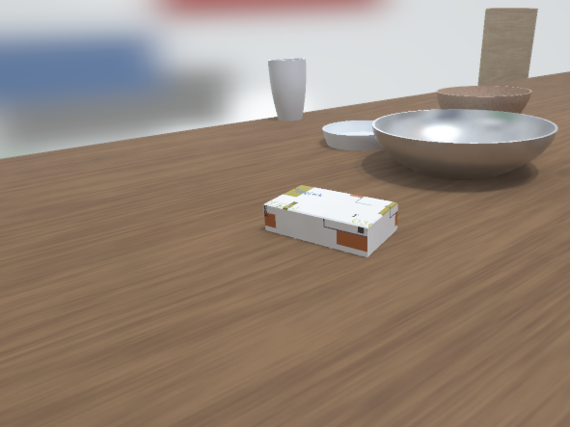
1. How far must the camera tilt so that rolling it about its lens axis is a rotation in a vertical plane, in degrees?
23 deg
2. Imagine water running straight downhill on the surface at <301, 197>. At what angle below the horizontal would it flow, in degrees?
0 deg
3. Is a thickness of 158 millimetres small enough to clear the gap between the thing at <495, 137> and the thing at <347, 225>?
No
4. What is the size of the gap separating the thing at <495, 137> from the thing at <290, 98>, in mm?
242 millimetres
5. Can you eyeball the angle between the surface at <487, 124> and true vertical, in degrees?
31 deg
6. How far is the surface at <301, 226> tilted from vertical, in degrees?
0 deg
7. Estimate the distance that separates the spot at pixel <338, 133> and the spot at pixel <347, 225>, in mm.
322 millimetres
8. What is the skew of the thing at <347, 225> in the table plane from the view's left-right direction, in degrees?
37 deg
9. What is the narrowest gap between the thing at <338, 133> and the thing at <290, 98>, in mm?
139 millimetres
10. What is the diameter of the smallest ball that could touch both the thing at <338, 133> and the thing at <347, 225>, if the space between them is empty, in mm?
179 millimetres
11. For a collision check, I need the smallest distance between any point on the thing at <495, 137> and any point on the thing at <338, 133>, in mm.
20 millimetres
